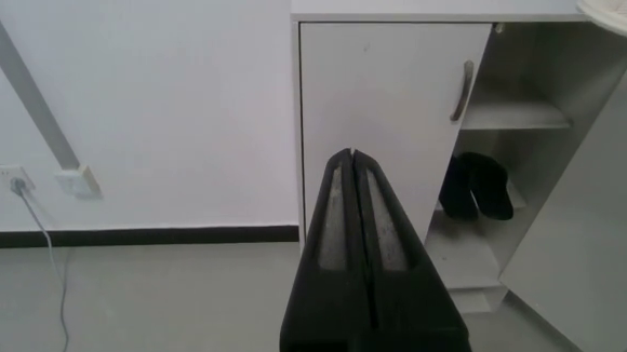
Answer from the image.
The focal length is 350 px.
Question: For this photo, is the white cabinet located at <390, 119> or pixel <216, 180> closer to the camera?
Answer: The white cabinet located at <390, 119>

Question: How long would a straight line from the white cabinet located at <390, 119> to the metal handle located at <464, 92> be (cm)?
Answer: 11.2 cm

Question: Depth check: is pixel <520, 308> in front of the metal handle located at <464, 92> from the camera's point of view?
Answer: Nope

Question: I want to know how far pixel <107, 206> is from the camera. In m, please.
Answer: 1.062 m

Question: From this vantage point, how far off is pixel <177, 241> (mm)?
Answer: 1154 mm

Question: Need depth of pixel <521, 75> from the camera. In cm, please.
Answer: 81.7 cm

